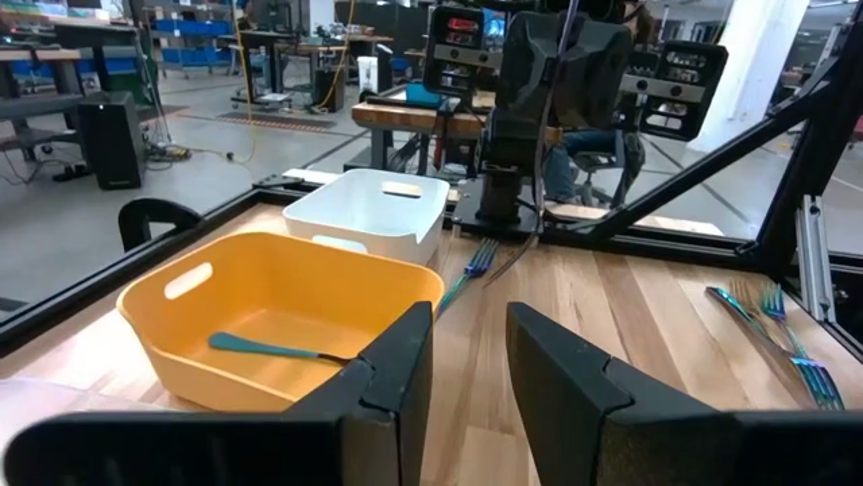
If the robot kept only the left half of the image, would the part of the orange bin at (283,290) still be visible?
Yes.
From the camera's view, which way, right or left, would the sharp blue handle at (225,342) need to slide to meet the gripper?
Right.
